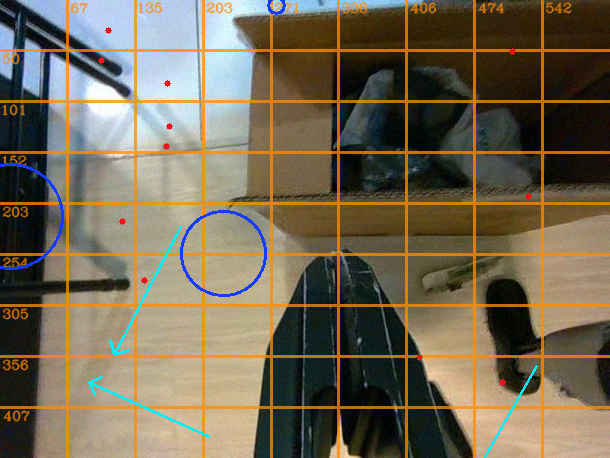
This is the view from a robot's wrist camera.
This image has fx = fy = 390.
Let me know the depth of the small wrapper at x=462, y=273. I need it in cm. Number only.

65.2

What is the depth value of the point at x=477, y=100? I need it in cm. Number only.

48.7

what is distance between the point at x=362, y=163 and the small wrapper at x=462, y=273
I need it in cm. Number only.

36.6

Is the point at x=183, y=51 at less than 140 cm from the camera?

Yes.

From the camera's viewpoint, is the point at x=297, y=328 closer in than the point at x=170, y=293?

Yes.

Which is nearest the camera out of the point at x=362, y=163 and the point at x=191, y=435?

point at x=362, y=163

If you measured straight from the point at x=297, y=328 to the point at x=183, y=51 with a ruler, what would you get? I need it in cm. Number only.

80.7

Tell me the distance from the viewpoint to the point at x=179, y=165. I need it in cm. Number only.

72.5

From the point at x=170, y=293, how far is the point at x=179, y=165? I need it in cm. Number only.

23.7

